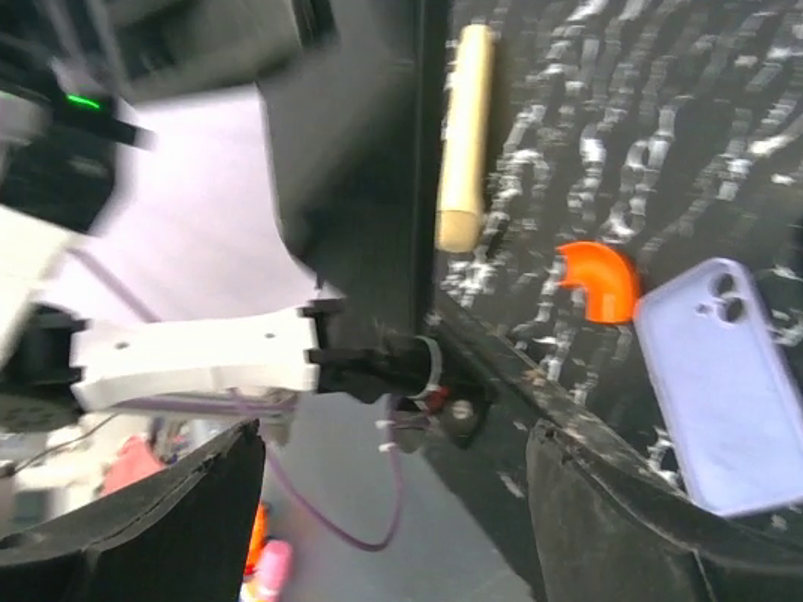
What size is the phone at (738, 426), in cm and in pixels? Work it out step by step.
Physical size ≈ 15.6 cm
Endpoints: (683, 274), (768, 509)
Size in the image = sqrt((768 - 683)^2 + (509 - 274)^2) = 250 px
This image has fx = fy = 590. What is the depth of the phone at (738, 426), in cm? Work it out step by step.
Distance = focal length * physical size / size in the image = 590 * 15.6 / 250 = 36.8 cm
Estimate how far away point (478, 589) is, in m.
0.524
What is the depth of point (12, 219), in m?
0.305
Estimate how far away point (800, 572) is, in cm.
4.8
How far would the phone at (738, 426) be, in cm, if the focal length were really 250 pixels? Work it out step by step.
Distance = focal length * physical size / size in the image = 250 * 15.6 / 250 = 15.6 cm
